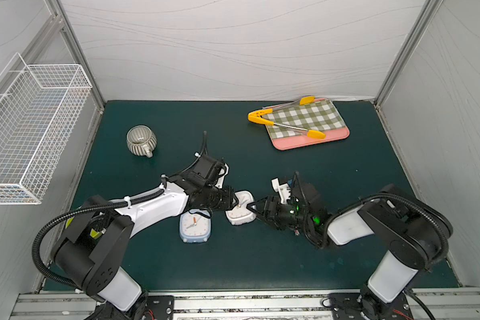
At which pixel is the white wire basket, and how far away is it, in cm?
(11, 145), 69.6 cm
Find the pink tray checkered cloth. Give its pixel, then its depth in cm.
(294, 125), 115.4 cm
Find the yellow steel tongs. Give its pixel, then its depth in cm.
(254, 116), 115.1 cm
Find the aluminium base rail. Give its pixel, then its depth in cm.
(442, 308), 77.2 cm
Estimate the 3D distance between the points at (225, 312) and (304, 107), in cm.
79.6
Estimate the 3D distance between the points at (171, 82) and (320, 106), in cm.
62.1
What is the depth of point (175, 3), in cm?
93.9
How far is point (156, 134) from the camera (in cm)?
107.6
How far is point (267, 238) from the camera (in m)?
0.876
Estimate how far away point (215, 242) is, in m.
0.869
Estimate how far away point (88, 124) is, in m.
1.185
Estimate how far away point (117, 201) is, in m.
0.502
